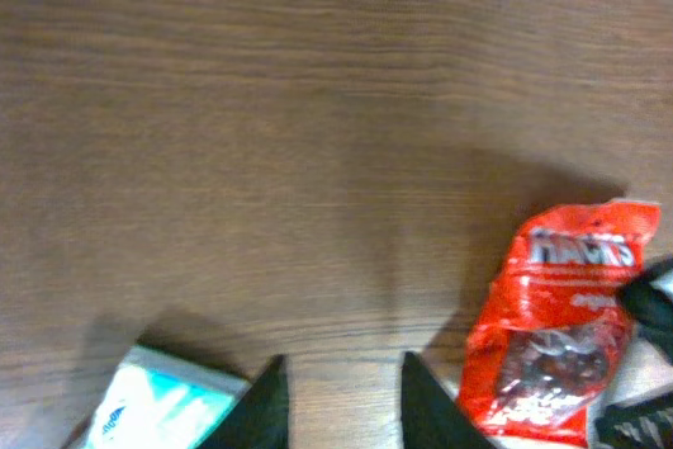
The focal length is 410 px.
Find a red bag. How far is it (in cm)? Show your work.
Location: (551, 331)
Endpoints: (509, 434), (602, 205)
Apparent size = √((602 − 509)² + (434 − 205)²) = 247 px
Physical size ≈ 14.5 cm
Distance from the camera = focal length × physical size ÷ apparent size = 410 × 14.5 ÷ 247 = 24.1 cm
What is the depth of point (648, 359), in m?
0.296
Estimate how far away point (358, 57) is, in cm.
22.3
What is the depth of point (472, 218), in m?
0.251
